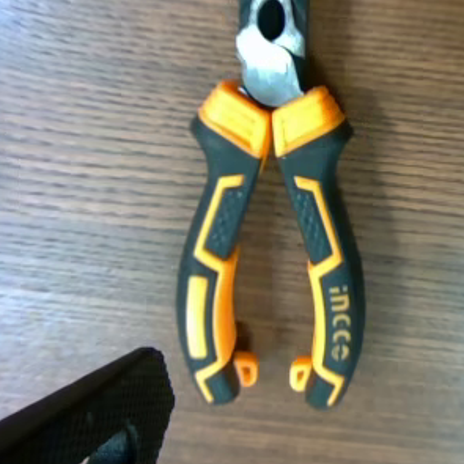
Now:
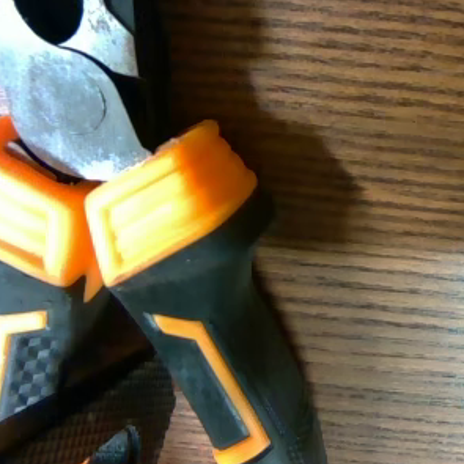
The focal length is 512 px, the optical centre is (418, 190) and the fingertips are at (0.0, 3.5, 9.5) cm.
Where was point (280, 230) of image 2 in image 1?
[351, 149]
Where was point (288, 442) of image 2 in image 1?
[350, 265]
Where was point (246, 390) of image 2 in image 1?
[334, 226]
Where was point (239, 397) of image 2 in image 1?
[330, 229]
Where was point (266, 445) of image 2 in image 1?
[340, 261]
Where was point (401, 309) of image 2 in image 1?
[416, 199]
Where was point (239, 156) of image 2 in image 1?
[338, 104]
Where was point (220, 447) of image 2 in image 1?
[315, 261]
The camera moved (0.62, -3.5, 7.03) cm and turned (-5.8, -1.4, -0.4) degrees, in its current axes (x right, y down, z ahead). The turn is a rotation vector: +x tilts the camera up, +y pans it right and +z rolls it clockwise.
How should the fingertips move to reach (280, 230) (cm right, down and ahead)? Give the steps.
Match in image 1: (351, 149)
Lens distortion: small
Without the rotation = (351, 149) rotated by (5.8, 1.4, 0.4) degrees = (363, 96)
Shift in y = 96 − 230 = -134 px
Pixels from centre = 96 − 190 = -94 px
Depth = (focal length × move down − pixels from centre × move ahead) ÷ shift = (512 × (-3.5) − (-94) × 7.03) ÷ (-134) = (-1792 − (-660.82)) ÷ (-134) = -1131.18 ÷ (-134) = 8.4 cm
Right of the camera = (x − centre x) × depth ÷ focal length = (280 − 418) × 8.4 ÷ 512 = -2.3 cm
Down from the camera = (y − centre y) × depth ÷ focal length = (230 − 190) × 8.4 ÷ 512 = 0.7 cm
From the fingertips = (right, down, depth) − fingertips = (-2.3, 0.7, 8.4) − (0.0, 3.5, 9.5) = (-2.3, -2.8, -1.1) cm
Is that point where the fingertips would close? no
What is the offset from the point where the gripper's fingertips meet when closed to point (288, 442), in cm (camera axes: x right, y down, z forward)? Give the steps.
Match in image 1: (350, 265)
Lens distortion: small
Without the rotation = (350, 265) rotated by (5.8, 1.4, 0.4) degrees = (363, 212)
Shift in y = 212 − 442 = -230 px
Pixels from centre = 212 − 190 = 22 px
Depth = (focal length × move down − pixels from centre × move ahead) ÷ shift = (512 × (-3.5) − 22 × 7.03) ÷ (-230) = (-1792 − 154.66) ÷ (-230) = -1946.66 ÷ (-230) = 8.5 cm
Right of the camera = (x − centre x) × depth ÷ focal length = (288 − 418) × 8.5 ÷ 512 = -2.2 cm
Down from the camera = (y − centre y) × depth ÷ focal length = (442 − 190) × 8.5 ÷ 512 = 4.2 cm
From the fingertips = (right, down, depth) − fingertips = (-2.2, 4.2, 8.5) − (0.0, 3.5, 9.5) = (-2.2, 0.7, -1.0) cm
Is that point where the fingertips would close? maybe
